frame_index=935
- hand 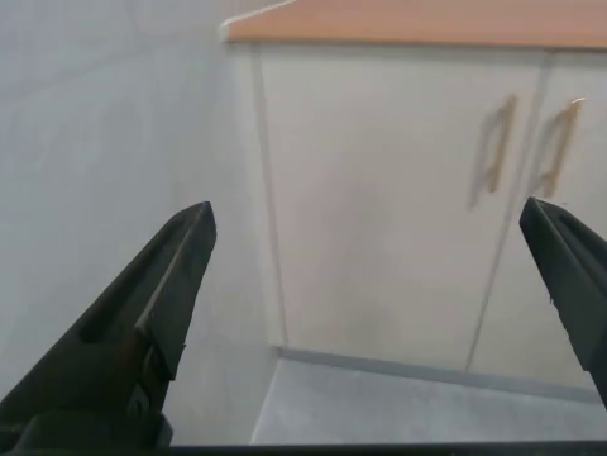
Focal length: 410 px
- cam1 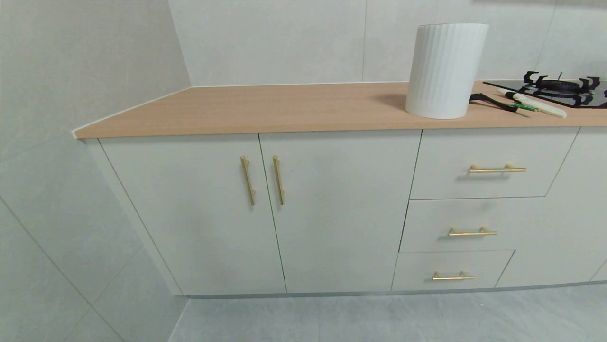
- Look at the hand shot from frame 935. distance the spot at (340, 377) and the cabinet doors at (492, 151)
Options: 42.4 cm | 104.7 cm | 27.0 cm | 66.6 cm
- 66.6 cm
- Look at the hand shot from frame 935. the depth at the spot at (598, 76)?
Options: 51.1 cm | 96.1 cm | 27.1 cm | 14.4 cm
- 51.1 cm
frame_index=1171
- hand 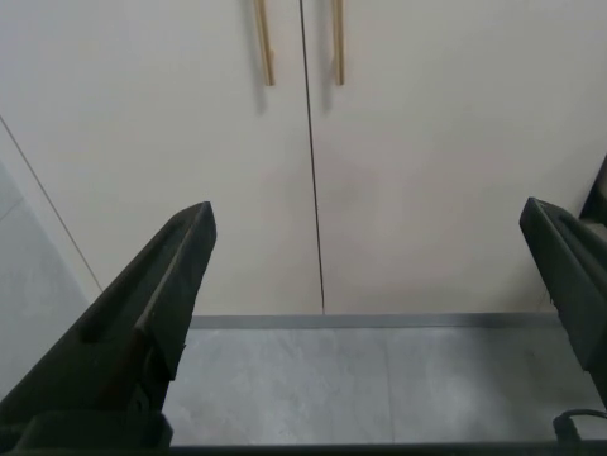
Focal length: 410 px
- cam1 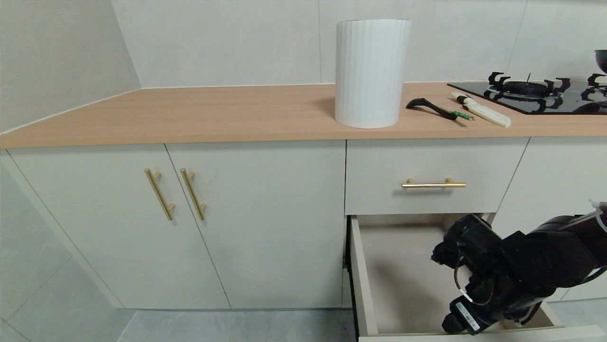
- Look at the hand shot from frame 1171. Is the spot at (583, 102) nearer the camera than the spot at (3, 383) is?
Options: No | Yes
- Yes
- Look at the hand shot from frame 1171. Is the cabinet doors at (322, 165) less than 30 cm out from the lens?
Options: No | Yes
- No
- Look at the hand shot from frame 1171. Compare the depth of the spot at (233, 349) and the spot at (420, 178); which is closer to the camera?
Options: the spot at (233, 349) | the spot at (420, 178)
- the spot at (420, 178)
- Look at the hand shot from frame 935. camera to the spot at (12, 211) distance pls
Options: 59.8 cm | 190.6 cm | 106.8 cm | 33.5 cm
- 33.5 cm
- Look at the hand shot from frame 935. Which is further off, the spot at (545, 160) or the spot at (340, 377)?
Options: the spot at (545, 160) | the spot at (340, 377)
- the spot at (340, 377)
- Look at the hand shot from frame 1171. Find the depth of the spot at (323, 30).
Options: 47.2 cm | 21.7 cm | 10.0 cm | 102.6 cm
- 47.2 cm
